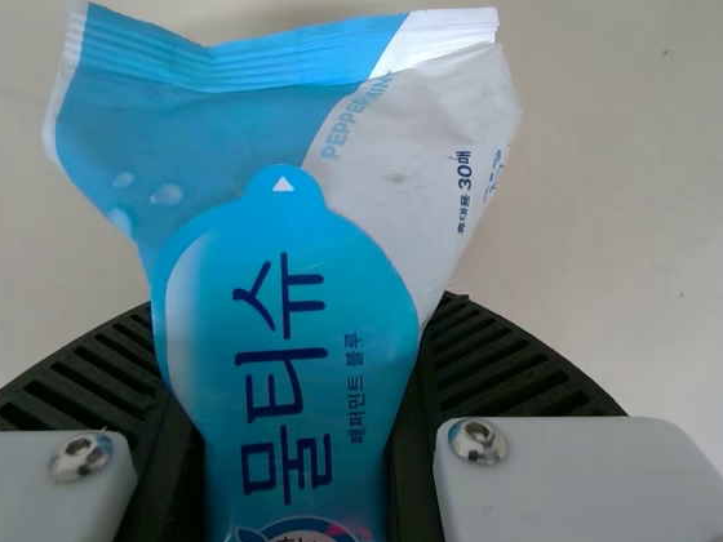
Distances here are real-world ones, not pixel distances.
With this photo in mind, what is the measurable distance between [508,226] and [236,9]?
10.8 centimetres

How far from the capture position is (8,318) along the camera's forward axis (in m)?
0.15

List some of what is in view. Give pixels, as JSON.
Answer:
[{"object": "wet wipes pack", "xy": [284, 247]}]

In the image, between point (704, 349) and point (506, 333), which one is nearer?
point (506, 333)

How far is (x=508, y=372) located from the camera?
89 millimetres

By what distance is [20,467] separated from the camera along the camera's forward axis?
6.3 cm

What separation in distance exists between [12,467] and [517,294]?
5.20 inches

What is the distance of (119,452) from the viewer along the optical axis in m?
0.07

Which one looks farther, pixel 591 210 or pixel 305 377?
pixel 591 210

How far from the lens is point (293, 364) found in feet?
0.26

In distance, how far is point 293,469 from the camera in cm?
8.1

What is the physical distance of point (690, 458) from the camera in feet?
0.22

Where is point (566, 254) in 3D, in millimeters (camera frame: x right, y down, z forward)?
(63, -5, 157)

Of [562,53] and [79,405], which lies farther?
[562,53]

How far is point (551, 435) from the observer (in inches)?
2.72

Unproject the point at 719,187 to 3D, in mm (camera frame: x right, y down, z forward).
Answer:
(113, -26, 160)

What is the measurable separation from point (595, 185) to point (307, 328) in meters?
0.12

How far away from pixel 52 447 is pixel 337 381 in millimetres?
41
